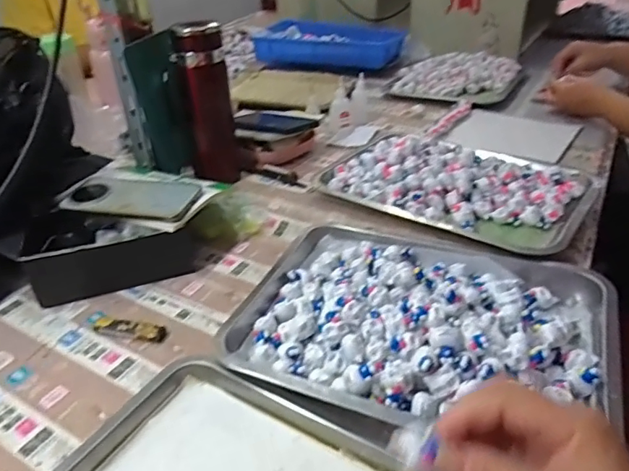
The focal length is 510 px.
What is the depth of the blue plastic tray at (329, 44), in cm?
132.8
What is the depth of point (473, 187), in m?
0.691
